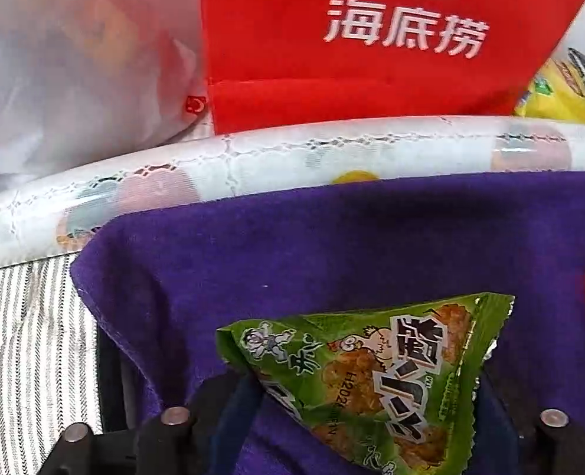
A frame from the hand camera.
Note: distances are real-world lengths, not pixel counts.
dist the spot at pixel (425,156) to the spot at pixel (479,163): 3.5 cm
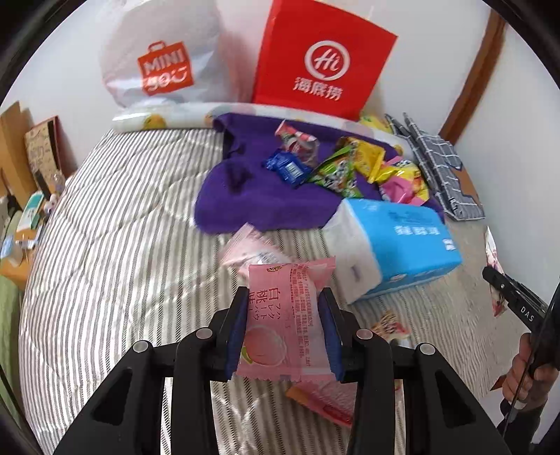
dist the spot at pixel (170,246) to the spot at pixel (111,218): 8.9 cm
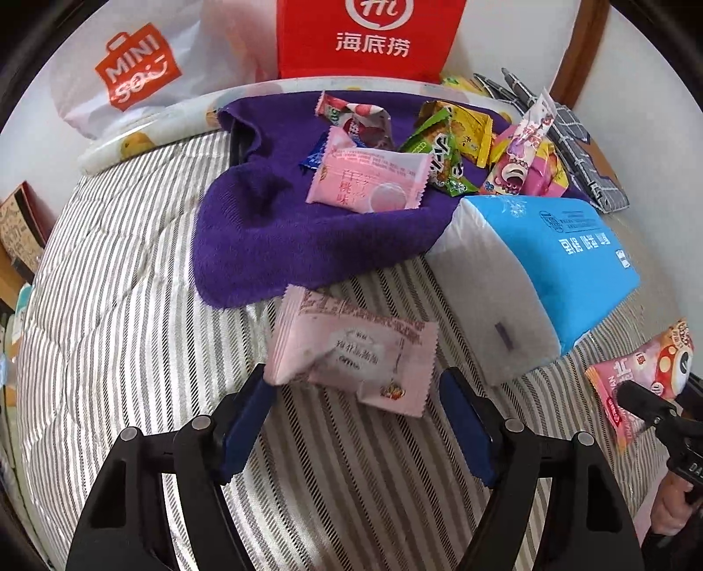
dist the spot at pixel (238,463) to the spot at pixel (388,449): 6.6 cm
